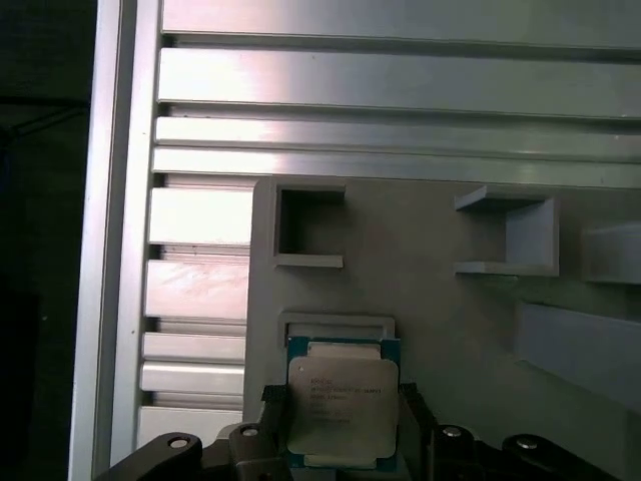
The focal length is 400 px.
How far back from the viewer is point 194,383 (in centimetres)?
21.5

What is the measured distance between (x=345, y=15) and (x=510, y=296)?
0.589 ft

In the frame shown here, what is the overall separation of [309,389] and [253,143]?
0.135 meters

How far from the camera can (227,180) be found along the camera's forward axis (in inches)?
8.73

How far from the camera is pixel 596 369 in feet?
0.489

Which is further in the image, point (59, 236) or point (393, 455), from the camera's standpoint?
point (59, 236)

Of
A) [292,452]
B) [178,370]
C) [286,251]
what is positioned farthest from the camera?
[178,370]

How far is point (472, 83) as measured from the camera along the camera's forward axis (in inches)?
8.69

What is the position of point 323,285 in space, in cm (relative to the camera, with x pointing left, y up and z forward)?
(-0.2, -2.1, 21.0)

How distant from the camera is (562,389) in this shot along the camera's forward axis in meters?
0.206

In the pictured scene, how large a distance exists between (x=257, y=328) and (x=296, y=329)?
23mm

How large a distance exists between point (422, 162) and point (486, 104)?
0.161 feet

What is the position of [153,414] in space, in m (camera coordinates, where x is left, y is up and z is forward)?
(0.089, -0.092, 0.214)

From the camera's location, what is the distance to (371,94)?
0.725ft

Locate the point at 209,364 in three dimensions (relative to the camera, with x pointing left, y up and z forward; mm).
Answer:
(59, -65, 216)

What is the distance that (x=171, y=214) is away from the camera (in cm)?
22.0

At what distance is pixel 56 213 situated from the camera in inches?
42.41

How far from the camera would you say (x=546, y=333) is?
18.3cm

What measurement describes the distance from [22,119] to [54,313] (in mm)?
505

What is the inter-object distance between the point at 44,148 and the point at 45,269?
1.081ft

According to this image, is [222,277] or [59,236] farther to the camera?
[59,236]

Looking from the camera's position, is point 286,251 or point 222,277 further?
point 222,277

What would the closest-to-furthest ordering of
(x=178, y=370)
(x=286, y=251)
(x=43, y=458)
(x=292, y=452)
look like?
(x=292, y=452)
(x=286, y=251)
(x=178, y=370)
(x=43, y=458)
